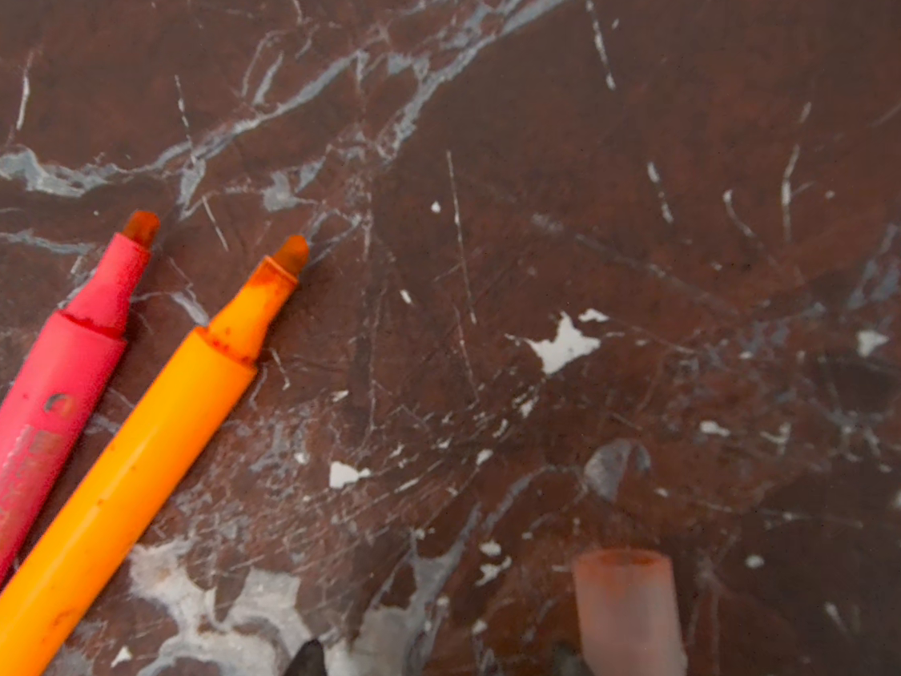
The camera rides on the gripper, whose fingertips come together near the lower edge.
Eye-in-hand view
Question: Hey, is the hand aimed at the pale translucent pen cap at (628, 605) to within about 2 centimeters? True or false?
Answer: false

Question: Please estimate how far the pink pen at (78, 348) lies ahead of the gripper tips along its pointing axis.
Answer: approx. 4.2 centimeters

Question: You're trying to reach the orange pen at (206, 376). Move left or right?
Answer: left

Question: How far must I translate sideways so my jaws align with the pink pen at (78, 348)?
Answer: left 7.3 centimeters

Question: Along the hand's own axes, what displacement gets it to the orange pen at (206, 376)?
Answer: left 4.2 centimeters; up 3.7 centimeters; forward 3.2 centimeters

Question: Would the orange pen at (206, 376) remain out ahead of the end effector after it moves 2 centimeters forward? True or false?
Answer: true

